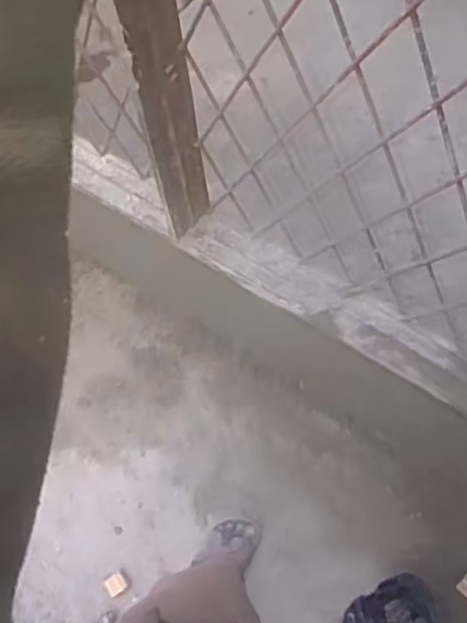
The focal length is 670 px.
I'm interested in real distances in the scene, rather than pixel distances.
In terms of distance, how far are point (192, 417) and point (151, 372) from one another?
16.5 cm

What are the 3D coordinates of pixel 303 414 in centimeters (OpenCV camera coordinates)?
(17.5, 25.3, 167.0)

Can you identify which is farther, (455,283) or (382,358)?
(455,283)

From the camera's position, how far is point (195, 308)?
1.822 m

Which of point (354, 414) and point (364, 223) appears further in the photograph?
point (354, 414)

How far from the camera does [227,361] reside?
1.759 meters

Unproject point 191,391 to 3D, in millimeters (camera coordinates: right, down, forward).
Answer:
(-106, 201, 1720)

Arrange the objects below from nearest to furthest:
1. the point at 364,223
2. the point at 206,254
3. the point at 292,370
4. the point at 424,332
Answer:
the point at 364,223 < the point at 424,332 < the point at 206,254 < the point at 292,370

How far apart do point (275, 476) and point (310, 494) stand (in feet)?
0.317

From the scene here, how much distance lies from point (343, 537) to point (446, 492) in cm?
26.8

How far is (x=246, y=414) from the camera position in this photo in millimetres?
1675

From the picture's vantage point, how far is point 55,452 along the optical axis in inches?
65.98

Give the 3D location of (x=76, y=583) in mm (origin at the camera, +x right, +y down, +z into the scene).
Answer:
(-345, 599, 1541)

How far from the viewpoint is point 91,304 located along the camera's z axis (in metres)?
1.808

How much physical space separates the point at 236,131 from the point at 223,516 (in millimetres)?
905

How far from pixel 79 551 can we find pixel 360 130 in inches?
45.31

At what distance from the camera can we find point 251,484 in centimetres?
160.3

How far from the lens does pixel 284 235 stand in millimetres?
1327

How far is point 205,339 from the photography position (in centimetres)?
179.3

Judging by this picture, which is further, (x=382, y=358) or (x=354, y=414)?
(x=354, y=414)

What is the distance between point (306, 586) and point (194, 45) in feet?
3.778

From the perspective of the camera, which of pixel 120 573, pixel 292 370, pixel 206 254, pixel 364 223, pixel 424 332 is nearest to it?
pixel 364 223

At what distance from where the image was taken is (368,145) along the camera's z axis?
3.057 feet
